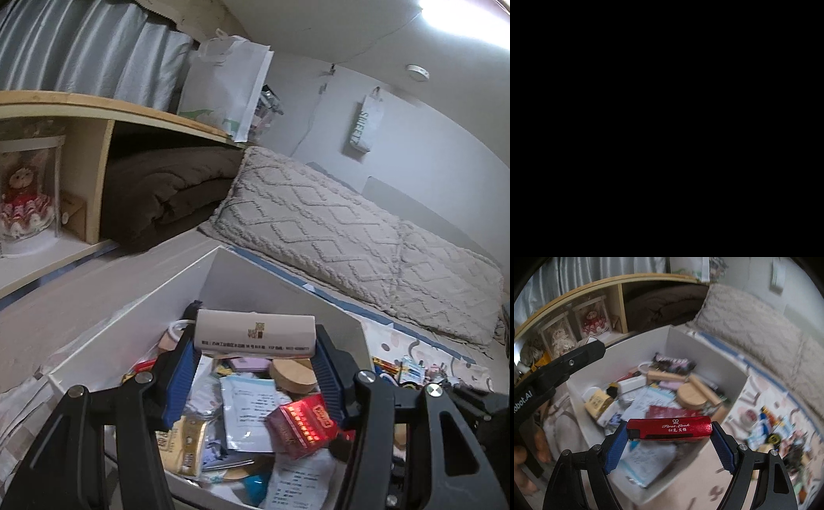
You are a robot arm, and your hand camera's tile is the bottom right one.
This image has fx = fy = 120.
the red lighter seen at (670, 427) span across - 2.1 centimeters
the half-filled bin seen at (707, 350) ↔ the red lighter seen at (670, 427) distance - 23.7 centimeters
